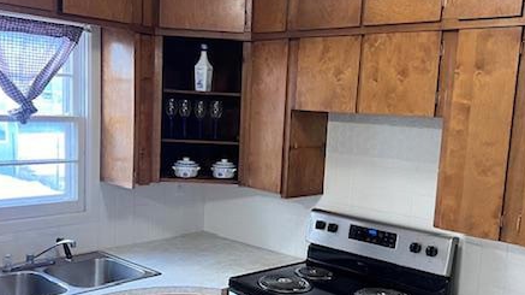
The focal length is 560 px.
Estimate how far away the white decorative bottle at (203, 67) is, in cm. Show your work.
Endpoints: (204, 43), (202, 91)
Real span ~ 24.7 cm
Apparent span = sqrt((204 - 202)**2 + (91 - 43)**2) = 48 px
Depth = focal length * real span / apparent span = 560 * 24.7 / 48 = 288.2 cm
